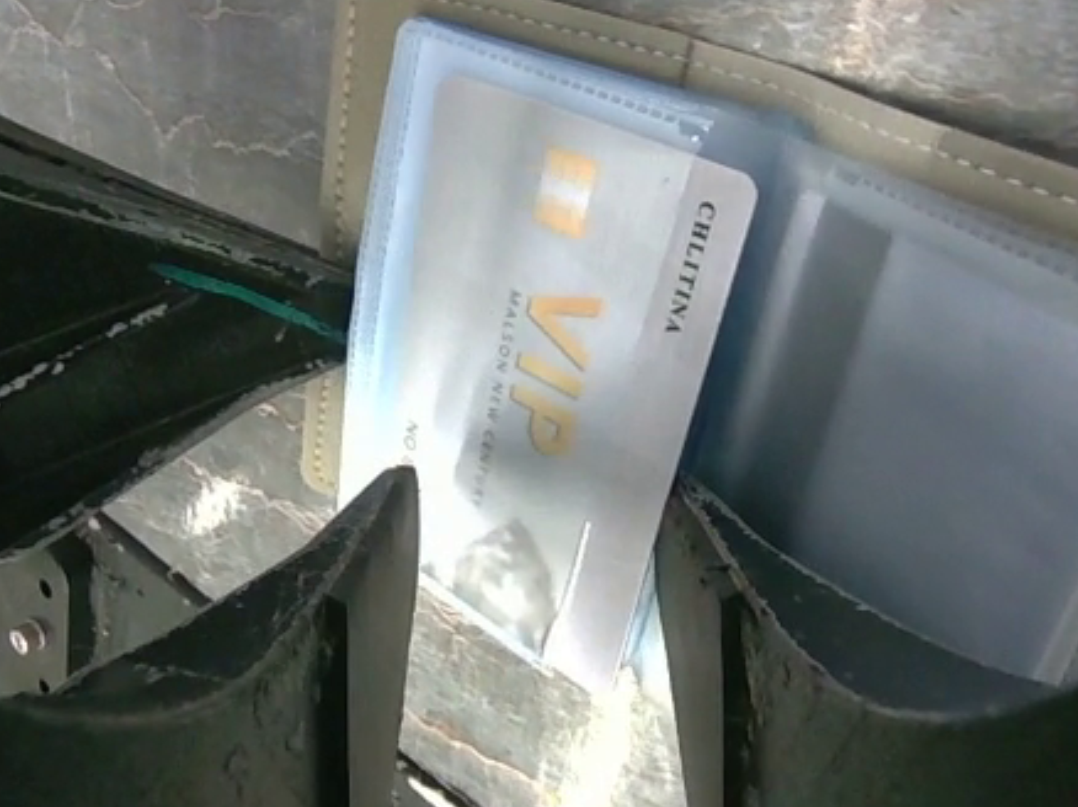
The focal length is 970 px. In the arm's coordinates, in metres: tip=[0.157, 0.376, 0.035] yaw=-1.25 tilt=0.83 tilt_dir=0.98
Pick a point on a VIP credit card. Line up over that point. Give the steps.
VIP credit card: pixel (552, 353)
Where the gripper would land: (540, 489)
Error right in the picture ≈ 0.003 m
Error up in the picture ≈ 0.023 m
Picture right, in the arm's axes = (cos(yaw), sin(yaw)) = (cos(-1.25), sin(-1.25)) = (0.315, -0.949)
Picture up, in the arm's axes = (-sin(yaw), cos(yaw)) = (0.949, 0.315)
Move = error right × picture right + error up × picture up = 0.003 × (0.315, -0.949) + 0.023 × (0.949, 0.315) = (0.023, 0.004) m
Target = tip + move = (0.157, 0.376) + (0.023, 0.004) = (0.180, 0.380) m
Distance to move = √(0.023² + 0.004²) = 0.023 m
Lined up to begin with (within 0.02 m)? 0.023 ≥ 0.02, so no
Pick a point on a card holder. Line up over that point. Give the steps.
Card holder: pixel (1044, 205)
Where the gripper would land: (540, 489)
Error right in the picture ≈ 0.065 m
Error up in the picture ≈ 0.046 m
Picture right, in the arm's axes = (cos(yaw), sin(yaw)) = (cos(-1.25), sin(-1.25)) = (0.315, -0.949)
Picture up, in the arm's axes = (-sin(yaw), cos(yaw)) = (0.949, 0.315)
Move = error right × picture right + error up × picture up = 0.065 × (0.315, -0.949) + 0.046 × (0.949, 0.315) = (0.064, -0.047) m
Target = tip + move = (0.157, 0.376) + (0.064, -0.047) = (0.221, 0.329) m
Distance to move = √(0.064² + (-0.047)²) = 0.079 m
Lined up to begin with (within 0.02 m)? 0.079 ≥ 0.02, so no
